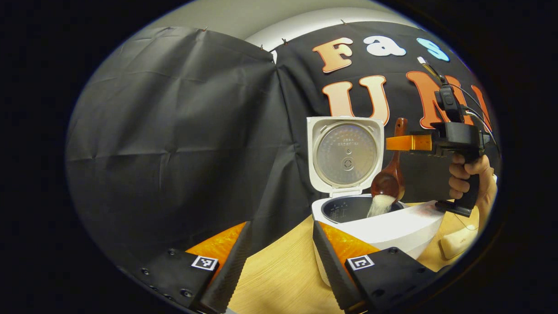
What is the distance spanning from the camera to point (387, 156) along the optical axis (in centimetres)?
51.2

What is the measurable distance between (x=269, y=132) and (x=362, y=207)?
632 millimetres

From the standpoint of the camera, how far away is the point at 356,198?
1.269 feet

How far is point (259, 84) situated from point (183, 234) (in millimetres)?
1007

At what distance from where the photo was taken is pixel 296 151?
858 millimetres

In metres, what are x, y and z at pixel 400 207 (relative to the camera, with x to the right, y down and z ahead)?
(0.280, 0.128, 0.228)

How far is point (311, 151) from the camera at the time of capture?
0.40m

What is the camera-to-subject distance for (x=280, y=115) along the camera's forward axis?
879 millimetres

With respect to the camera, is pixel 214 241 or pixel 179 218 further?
pixel 179 218

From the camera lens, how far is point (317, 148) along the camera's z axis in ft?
1.32

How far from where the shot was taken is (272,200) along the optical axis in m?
0.74

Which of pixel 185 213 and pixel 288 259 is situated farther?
pixel 185 213

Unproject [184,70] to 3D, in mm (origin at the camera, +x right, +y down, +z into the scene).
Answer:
(-467, -494, 487)

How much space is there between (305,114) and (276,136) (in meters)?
0.24

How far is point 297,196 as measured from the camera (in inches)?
31.42

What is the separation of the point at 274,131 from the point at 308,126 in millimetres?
464

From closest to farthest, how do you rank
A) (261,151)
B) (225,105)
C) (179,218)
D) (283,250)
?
(283,250), (179,218), (225,105), (261,151)
